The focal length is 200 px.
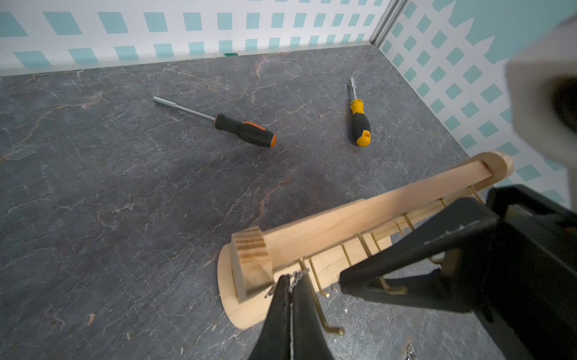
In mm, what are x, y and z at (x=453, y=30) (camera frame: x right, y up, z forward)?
(406, 337, 502)

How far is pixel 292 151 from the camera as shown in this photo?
35.6cm

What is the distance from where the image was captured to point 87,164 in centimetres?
25.5

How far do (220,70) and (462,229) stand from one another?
1.397 ft

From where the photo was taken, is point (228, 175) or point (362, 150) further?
point (362, 150)

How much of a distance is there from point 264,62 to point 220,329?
0.445 m

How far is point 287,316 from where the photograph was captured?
7.0 centimetres

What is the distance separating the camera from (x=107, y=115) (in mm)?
290

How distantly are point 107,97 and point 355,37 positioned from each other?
2.100 ft

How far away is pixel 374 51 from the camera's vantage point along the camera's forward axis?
59.8 centimetres

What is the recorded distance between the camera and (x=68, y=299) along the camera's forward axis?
19.9 cm

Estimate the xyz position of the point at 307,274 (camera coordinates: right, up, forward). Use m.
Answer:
(0.008, -0.044, 0.095)

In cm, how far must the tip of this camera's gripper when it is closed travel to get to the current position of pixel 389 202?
7.6

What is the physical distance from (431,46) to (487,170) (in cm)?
54.4

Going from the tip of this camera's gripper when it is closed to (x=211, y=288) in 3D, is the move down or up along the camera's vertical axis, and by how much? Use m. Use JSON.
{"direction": "down", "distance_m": 0.073}

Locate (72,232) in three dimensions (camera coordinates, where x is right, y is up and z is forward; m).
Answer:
(-0.242, -0.060, 0.222)

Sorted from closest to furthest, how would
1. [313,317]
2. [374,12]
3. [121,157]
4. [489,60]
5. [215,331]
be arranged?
1. [313,317]
2. [215,331]
3. [121,157]
4. [489,60]
5. [374,12]

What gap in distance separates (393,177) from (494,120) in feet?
1.082

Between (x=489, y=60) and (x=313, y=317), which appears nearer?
(x=313, y=317)

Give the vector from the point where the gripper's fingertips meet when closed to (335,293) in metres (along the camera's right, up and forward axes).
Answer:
(0.060, -0.098, 0.174)

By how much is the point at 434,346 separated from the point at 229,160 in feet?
1.240

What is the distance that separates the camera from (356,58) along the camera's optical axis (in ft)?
1.812

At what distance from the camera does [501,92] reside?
460 mm

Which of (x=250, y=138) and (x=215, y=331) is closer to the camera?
(x=215, y=331)

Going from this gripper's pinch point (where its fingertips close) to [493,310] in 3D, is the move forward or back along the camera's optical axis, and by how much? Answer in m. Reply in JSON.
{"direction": "forward", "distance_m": 0.018}

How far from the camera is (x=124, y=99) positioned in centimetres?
30.9

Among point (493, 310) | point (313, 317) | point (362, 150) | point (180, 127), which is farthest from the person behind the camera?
point (362, 150)
